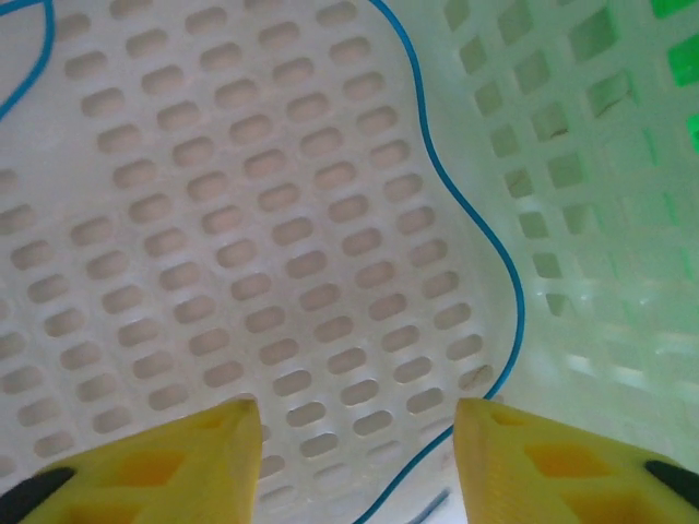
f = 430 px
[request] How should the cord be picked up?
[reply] Pinch it gently, then lift slowly
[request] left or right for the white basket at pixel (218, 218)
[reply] Left.
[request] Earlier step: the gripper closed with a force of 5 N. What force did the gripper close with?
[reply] 5 N
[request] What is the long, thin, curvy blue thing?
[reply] A cord or wire
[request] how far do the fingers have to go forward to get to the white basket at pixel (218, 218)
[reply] Approx. 3.4 cm.
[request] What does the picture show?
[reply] Yellow gripper fingers reach into a pale plastic basket full of holes, with a thin blue cord lying inside it.
